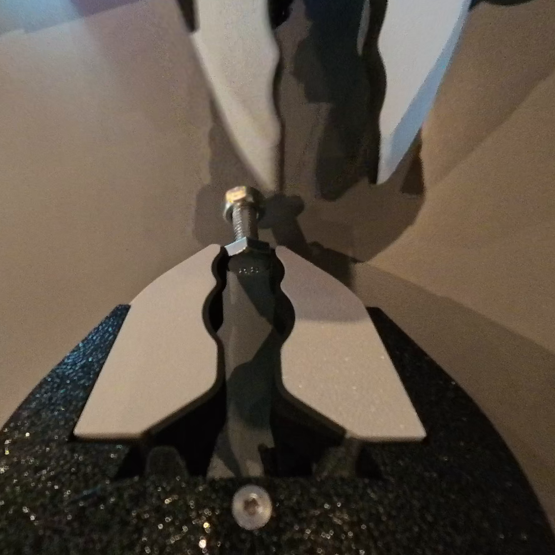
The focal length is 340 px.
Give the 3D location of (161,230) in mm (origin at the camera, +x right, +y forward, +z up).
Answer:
(-60, 164, 24)

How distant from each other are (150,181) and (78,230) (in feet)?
0.155

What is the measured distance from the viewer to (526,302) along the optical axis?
5.22 inches

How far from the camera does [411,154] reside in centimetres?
15.5

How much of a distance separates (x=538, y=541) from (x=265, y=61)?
0.404 ft

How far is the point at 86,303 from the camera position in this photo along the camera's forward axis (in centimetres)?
15.9

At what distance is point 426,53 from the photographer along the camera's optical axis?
0.102m

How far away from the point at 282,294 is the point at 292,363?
0.028 meters

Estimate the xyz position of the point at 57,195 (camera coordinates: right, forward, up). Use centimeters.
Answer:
(-12.7, 18.0, 4.7)

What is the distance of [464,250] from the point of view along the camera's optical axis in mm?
140

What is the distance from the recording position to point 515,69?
0.158 meters

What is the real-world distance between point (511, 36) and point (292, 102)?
10.1 centimetres

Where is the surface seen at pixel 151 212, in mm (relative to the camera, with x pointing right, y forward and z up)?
(-66, 167, 34)

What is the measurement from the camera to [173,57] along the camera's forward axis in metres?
0.194

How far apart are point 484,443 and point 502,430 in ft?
0.231

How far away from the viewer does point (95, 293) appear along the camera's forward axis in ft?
0.523

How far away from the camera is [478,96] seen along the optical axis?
0.157m

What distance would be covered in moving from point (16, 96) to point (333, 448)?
281mm
